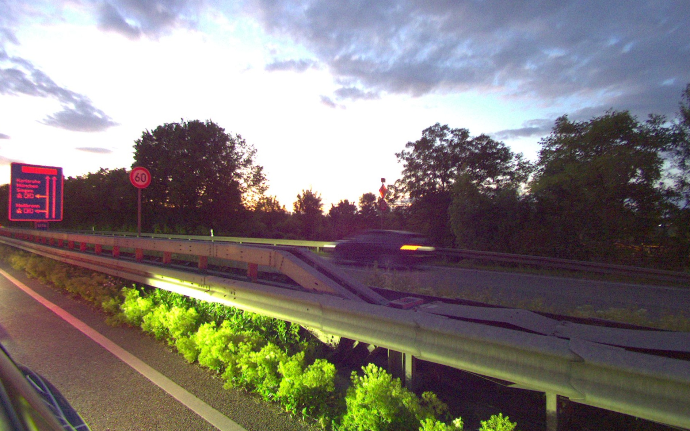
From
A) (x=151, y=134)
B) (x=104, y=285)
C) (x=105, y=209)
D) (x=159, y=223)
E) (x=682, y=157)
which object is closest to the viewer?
(x=104, y=285)

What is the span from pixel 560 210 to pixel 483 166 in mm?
15323

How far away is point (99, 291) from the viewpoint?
653cm

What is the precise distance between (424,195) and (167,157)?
25.0 metres

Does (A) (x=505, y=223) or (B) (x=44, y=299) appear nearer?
(B) (x=44, y=299)

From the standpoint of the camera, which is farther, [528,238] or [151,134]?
[151,134]

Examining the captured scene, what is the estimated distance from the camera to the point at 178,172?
112 feet

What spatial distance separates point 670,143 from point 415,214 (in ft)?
71.6

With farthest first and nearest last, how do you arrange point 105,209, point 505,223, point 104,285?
point 105,209 → point 505,223 → point 104,285

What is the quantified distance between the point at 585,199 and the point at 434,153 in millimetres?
17887

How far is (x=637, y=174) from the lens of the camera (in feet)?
47.8

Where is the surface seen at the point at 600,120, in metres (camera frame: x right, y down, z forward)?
(10.20, -3.71, 14.71)

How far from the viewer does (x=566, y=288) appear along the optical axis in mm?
9821

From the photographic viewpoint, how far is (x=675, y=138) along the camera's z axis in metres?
13.0

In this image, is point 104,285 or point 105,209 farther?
point 105,209

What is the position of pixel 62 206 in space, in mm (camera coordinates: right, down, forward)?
(-17655, -572, 22472)

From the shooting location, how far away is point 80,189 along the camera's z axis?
197 ft

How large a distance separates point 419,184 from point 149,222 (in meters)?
31.8

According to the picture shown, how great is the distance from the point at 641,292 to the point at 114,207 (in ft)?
173

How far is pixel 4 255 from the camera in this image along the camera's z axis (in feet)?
46.2

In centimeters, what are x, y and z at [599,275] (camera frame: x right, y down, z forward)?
(848, 194, 1227)

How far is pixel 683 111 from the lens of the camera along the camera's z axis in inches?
507

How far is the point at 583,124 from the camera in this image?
48.9 ft
